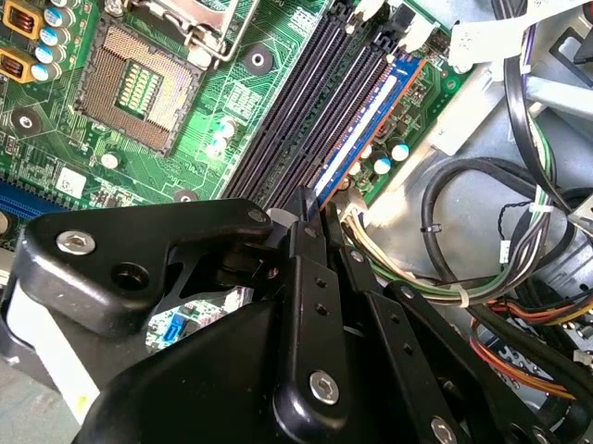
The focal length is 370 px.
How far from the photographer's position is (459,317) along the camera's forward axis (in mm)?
236

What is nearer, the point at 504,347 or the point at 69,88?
the point at 69,88

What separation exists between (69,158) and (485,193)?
21.2 cm

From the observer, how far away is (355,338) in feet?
0.29

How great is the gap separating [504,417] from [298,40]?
14.2 centimetres

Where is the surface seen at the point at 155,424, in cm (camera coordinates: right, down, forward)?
(-2.0, 2.9, 5.1)

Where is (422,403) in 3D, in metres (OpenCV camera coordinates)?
(0.024, 0.034, 0.068)

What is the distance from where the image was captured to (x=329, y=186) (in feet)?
0.53

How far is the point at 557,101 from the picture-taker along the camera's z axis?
12.6 cm

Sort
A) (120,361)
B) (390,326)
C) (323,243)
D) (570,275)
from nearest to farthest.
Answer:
(120,361), (390,326), (323,243), (570,275)

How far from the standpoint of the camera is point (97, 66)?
149 millimetres

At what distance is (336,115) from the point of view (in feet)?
0.52

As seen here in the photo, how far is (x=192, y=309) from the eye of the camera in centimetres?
21.8

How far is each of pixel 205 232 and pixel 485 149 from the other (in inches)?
6.21

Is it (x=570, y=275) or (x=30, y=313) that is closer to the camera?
(x=30, y=313)

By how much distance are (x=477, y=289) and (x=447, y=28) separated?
0.365 feet

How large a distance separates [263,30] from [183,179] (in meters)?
0.08

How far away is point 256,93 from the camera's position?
0.16 m

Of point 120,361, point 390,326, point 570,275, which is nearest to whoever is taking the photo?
point 120,361

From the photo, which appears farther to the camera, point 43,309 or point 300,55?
point 300,55

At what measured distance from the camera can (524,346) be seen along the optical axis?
16.7 cm

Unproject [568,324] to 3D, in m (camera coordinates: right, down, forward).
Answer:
(0.171, 0.065, 0.227)

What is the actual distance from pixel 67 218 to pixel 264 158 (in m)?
0.10
